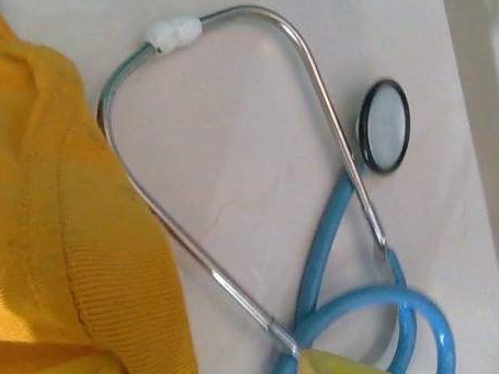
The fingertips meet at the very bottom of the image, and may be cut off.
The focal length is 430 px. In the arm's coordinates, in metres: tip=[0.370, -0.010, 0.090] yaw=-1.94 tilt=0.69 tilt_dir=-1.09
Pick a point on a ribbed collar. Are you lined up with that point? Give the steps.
Ribbed collar: pixel (128, 315)
Where the gripper would land if lowered vertically: (123, 313)
Gap right in the image ≈ -0.020 m
Gap up in the image ≈ 0.014 m
Image right, in the arm's axes = (cos(yaw), sin(yaw)) = (cos(-1.94), sin(-1.94)) = (-0.361, -0.933)
Image up, in the arm's axes = (-sin(yaw), cos(yaw)) = (0.933, -0.361)
Move = gap right * image right + gap up * image up = -0.020 * (-0.361, -0.933) + 0.014 * (0.933, -0.361) = (0.020, 0.014) m
New position = tip + move = (0.370, -0.010) + (0.020, 0.014) = (0.390, 0.004) m
Length of the move = sqrt(0.020^2 + 0.014^2) = 0.024 m
Lined up (within 0.02 m)? 0.024 >= 0.02, so no
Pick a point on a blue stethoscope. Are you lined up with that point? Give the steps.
Blue stethoscope: pixel (315, 271)
Where the gripper would land if lowered vertically: (123, 313)
Gap right in the image ≈ 0.087 m
Gap up in the image ≈ 0.012 m
Image right, in the arm's axes = (cos(yaw), sin(yaw)) = (cos(-1.94), sin(-1.94)) = (-0.361, -0.933)
Image up, in the arm's axes = (-sin(yaw), cos(yaw)) = (0.933, -0.361)
Move = gap right * image right + gap up * image up = 0.087 * (-0.361, -0.933) + 0.012 * (0.933, -0.361) = (-0.020, -0.086) m
New position = tip + move = (0.370, -0.010) + (-0.020, -0.086) = (0.350, -0.096) m
Length of the move = sqrt((-0.020)^2 + (-0.086)^2) = 0.088 m
Lined up (within 0.02 m)? 0.088 >= 0.02, so no
